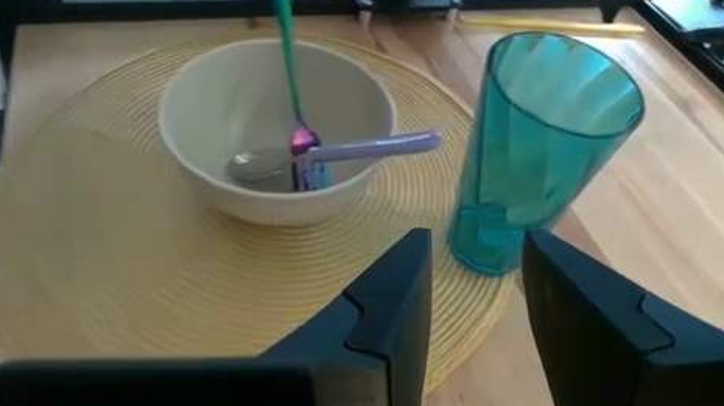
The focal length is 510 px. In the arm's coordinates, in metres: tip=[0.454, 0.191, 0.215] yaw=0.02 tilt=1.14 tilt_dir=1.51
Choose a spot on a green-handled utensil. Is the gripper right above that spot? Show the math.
Green-handled utensil: pixel (285, 21)
Where the gripper would land: below the image
Offset right in the image ≈ -0.104 m
Offset up in the image ≈ 0.273 m
Image right, in the arm's axes = (cos(yaw), sin(yaw)) = (cos(0.02), sin(0.02)) = (1.000, 0.020)
Image up, in the arm's axes = (-sin(yaw), cos(yaw)) = (-0.020, 1.000)
Move = offset right × image right + offset up × image up = -0.104 × (1.000, 0.020) + 0.273 × (-0.020, 1.000) = (-0.109, 0.271) m
New position = tip + move = (0.454, 0.191) + (-0.109, 0.271) = (0.345, 0.462) m
Length of the move = √((-0.109)² + 0.271²) = 0.292 m
Lined up (within 0.02 m)? 0.292 ≥ 0.02, so no
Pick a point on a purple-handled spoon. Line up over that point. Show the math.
Purple-handled spoon: pixel (372, 148)
Where the gripper would land: below the image
Offset right in the image ≈ -0.028 m
Offset up in the image ≈ 0.162 m
Image right, in the arm's axes = (cos(yaw), sin(yaw)) = (cos(0.02), sin(0.02)) = (1.000, 0.020)
Image up, in the arm's axes = (-sin(yaw), cos(yaw)) = (-0.020, 1.000)
Move = offset right × image right + offset up × image up = -0.028 × (1.000, 0.020) + 0.162 × (-0.020, 1.000) = (-0.031, 0.161) m
New position = tip + move = (0.454, 0.191) + (-0.031, 0.161) = (0.423, 0.352) m
Length of the move = √((-0.031)² + 0.161²) = 0.164 m
Already lined up (within 0.02 m)? 0.164 ≥ 0.02, so no
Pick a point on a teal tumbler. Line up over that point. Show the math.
Teal tumbler: pixel (542, 161)
Where the gripper would land: below the image
Offset right in the image ≈ 0.060 m
Offset up in the image ≈ 0.121 m
Image right, in the arm's axes = (cos(yaw), sin(yaw)) = (cos(0.02), sin(0.02)) = (1.000, 0.020)
Image up, in the arm's axes = (-sin(yaw), cos(yaw)) = (-0.020, 1.000)
Move = offset right × image right + offset up × image up = 0.060 × (1.000, 0.020) + 0.121 × (-0.020, 1.000) = (0.058, 0.122) m
New position = tip + move = (0.454, 0.191) + (0.058, 0.122) = (0.512, 0.313) m
Length of the move = √(0.058² + 0.122²) = 0.135 m
Already lined up (within 0.02 m)? 0.135 ≥ 0.02, so no
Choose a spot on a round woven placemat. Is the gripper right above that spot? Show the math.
Round woven placemat: pixel (114, 287)
Where the gripper would land: below the image
Offset right in the image ≈ -0.171 m
Offset up in the image ≈ 0.091 m
Image right, in the arm's axes = (cos(yaw), sin(yaw)) = (cos(0.02), sin(0.02)) = (1.000, 0.020)
Image up, in the arm's axes = (-sin(yaw), cos(yaw)) = (-0.020, 1.000)
Move = offset right × image right + offset up × image up = -0.171 × (1.000, 0.020) + 0.091 × (-0.020, 1.000) = (-0.173, 0.088) m
New position = tip + move = (0.454, 0.191) + (-0.173, 0.088) = (0.281, 0.279) m
Length of the move = √((-0.173)² + 0.088²) = 0.194 m
Lined up (within 0.02 m)? 0.194 ≥ 0.02, so no
